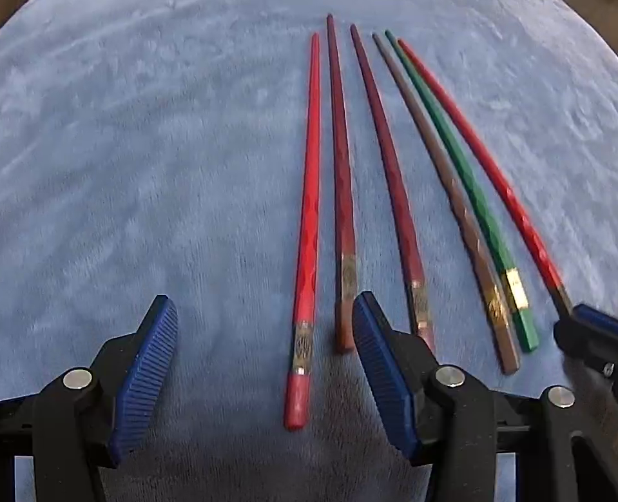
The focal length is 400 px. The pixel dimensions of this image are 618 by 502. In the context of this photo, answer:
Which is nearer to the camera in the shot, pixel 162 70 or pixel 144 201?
pixel 144 201

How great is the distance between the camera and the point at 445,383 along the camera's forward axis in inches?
3.00

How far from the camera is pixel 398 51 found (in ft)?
0.829

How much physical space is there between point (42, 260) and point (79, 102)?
3.97 inches

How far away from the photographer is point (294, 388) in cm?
13.7

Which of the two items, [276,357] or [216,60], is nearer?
[276,357]

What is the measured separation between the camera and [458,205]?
0.623ft

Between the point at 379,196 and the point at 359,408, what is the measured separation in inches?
3.87

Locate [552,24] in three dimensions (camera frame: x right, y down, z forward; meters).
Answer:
(0.317, -0.262, 0.366)

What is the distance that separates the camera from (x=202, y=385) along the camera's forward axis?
0.134 metres

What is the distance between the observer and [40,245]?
0.473ft

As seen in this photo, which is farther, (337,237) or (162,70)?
(162,70)

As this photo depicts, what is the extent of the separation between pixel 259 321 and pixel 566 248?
0.576ft

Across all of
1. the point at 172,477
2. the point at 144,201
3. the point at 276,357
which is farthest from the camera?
the point at 144,201

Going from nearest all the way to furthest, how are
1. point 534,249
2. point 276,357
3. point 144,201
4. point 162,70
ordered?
1. point 276,357
2. point 144,201
3. point 534,249
4. point 162,70

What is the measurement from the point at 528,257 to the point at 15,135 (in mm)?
286

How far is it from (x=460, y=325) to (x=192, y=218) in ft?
0.411

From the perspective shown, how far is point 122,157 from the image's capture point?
174 millimetres

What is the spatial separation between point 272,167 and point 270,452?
0.412ft

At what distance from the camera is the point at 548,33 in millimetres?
346

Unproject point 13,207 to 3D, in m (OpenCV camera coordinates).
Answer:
(-0.139, -0.016, 0.149)

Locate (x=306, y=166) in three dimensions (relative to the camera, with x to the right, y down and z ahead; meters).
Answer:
(-0.001, -0.040, 0.187)

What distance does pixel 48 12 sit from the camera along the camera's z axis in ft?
0.754
